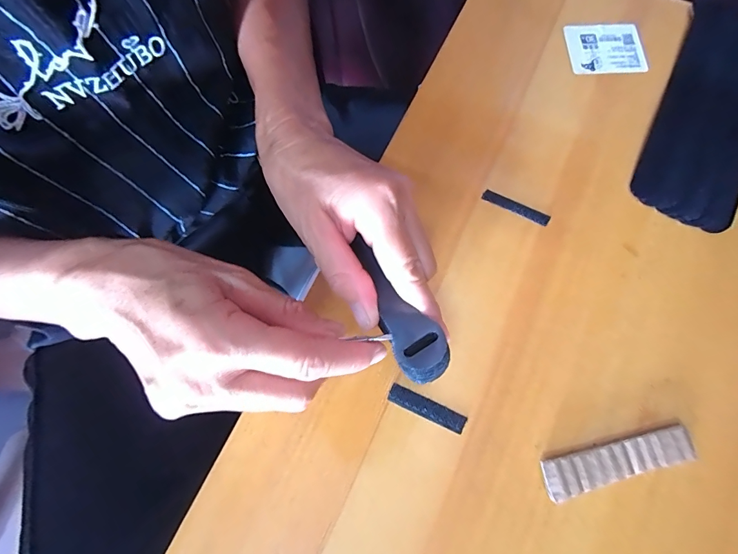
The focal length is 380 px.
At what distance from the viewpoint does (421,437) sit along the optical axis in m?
0.214

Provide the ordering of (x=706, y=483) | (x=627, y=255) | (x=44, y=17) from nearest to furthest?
(x=44, y=17) → (x=706, y=483) → (x=627, y=255)

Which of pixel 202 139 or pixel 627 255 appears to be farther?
pixel 202 139

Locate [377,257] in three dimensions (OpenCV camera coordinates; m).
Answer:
(0.005, -0.010, 0.200)

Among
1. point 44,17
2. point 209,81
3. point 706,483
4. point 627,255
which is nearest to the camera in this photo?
point 44,17

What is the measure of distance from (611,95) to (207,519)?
0.395m

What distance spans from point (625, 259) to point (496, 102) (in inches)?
5.76

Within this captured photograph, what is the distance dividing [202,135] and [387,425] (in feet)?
0.776

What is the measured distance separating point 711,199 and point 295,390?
29.0 cm

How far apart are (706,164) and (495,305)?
179mm

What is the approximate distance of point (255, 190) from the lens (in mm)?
348

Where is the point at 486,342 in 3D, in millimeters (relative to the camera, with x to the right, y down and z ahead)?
(73, 40, 228)

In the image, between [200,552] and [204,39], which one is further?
[204,39]

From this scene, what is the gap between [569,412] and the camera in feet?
0.692

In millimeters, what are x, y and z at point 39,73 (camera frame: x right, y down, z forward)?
(-155, -96, 196)

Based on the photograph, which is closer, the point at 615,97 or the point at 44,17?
the point at 44,17

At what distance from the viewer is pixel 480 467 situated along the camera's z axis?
0.677 feet

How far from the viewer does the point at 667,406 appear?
0.207 m

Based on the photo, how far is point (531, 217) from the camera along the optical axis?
25.3 centimetres

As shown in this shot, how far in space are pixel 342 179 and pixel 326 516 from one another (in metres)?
0.179

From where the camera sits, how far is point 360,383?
22.7 centimetres

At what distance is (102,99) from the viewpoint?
22.8 cm

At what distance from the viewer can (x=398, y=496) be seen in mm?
205
